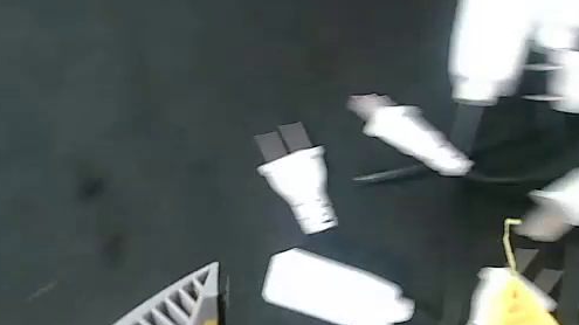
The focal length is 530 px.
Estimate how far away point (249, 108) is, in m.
0.275
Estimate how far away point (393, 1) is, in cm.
26.4
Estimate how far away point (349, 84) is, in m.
0.264
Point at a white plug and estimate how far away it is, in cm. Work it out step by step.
Pixel: (401, 126)
Endpoints: (350, 99), (472, 163)
Apparent size = √((472 − 350)² + (163 − 99)²) = 138 px
True size ≈ 6.4 cm
Depth = focal length × true size / apparent size = 530 × 6.4 / 138 = 24.6 cm
